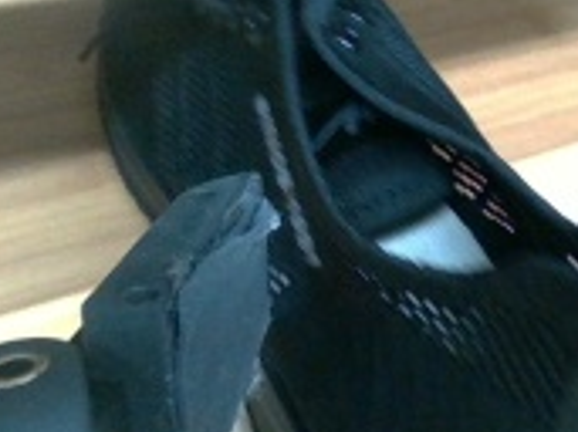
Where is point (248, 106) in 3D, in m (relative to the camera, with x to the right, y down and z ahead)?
(-0.009, -0.028, 0.187)

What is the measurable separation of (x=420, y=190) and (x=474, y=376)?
0.191 ft

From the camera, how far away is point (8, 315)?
0.778 ft

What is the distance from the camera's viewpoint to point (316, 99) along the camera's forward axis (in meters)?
0.19

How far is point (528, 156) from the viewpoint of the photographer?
0.941 feet

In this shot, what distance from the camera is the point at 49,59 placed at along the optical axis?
12.18 inches

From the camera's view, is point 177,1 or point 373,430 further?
point 177,1

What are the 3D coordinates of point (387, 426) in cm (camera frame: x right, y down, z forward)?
(2.1, 4.4, 15.4)

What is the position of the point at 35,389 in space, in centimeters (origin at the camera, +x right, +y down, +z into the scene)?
(-2.2, 1.5, 6.9)

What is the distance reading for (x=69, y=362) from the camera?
72mm

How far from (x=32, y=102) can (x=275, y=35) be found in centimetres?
15.0

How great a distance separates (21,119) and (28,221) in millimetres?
48

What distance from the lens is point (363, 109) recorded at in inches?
7.39

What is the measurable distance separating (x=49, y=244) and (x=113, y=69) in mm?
62

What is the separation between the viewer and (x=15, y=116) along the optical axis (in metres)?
0.29

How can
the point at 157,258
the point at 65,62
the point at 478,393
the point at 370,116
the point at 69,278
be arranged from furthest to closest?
1. the point at 65,62
2. the point at 69,278
3. the point at 370,116
4. the point at 478,393
5. the point at 157,258

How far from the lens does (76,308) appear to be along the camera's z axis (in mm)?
238

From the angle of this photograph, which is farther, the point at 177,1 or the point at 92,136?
the point at 92,136

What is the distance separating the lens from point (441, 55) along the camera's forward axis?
32.2 cm

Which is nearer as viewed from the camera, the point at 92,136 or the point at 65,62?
the point at 92,136

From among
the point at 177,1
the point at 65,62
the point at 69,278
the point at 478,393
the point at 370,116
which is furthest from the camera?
the point at 65,62

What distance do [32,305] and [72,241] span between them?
26 mm

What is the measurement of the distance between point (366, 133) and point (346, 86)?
0.044 feet
